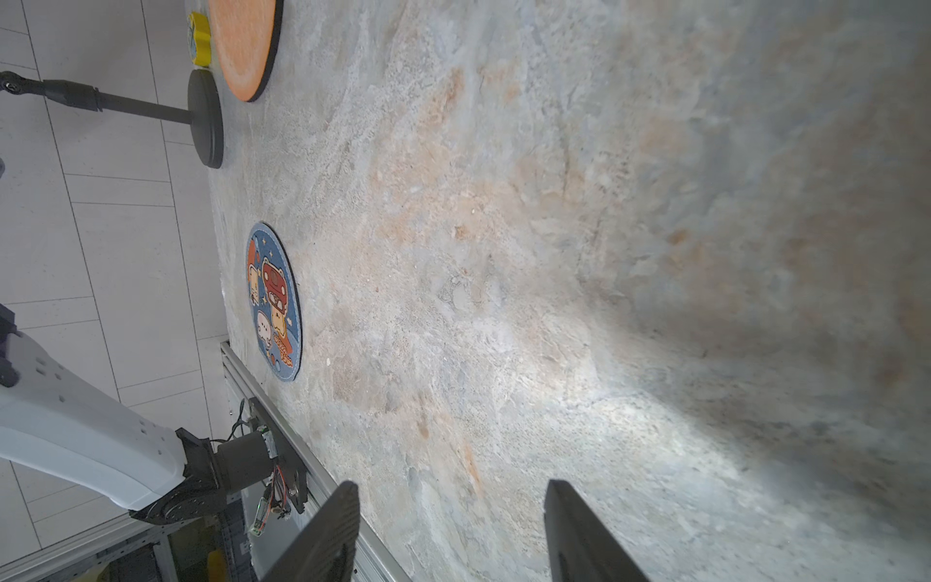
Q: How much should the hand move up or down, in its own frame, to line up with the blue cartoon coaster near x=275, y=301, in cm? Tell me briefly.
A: It's 8.6 centimetres down in the gripper's frame.
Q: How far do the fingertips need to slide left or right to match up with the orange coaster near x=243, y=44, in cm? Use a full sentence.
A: Compared with the fingertips, the orange coaster near x=243, y=44 sits off to the side by 21.5 centimetres left.
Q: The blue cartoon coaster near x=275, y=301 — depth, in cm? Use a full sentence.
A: The depth at the blue cartoon coaster near x=275, y=301 is 39.4 centimetres.
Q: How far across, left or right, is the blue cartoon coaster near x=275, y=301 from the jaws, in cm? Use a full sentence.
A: Taken left-right from the claw, the blue cartoon coaster near x=275, y=301 is located 21.8 centimetres left.
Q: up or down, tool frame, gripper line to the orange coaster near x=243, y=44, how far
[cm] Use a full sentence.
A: On the wrist cam picture, the orange coaster near x=243, y=44 is away from where the fingers aim, vertically, by 15.9 centimetres up.
